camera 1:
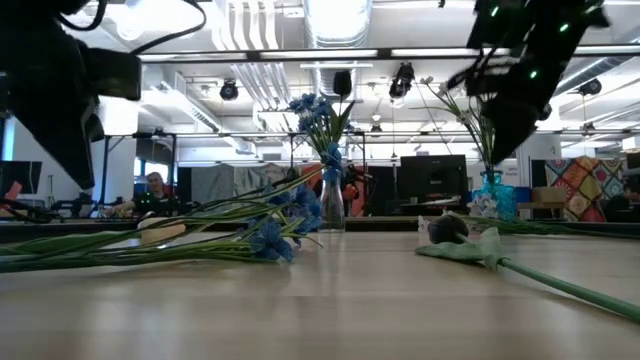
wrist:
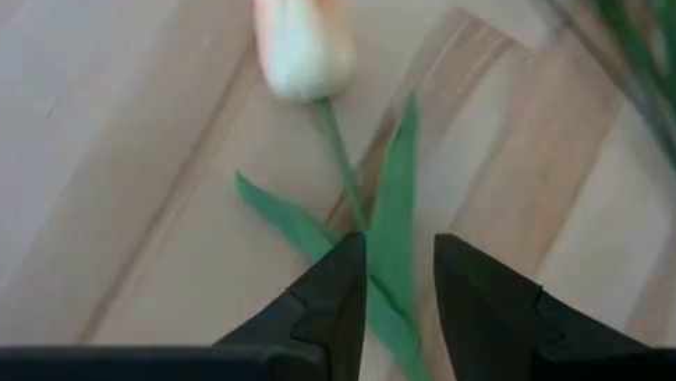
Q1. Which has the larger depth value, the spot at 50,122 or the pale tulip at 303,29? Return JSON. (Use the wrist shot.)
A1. {"estimate": "spot at 50,122"}

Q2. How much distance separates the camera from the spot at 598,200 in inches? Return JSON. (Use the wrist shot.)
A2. {"estimate_in": 7.1}

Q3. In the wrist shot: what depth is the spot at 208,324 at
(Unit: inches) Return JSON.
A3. {"estimate_in": 6.6}

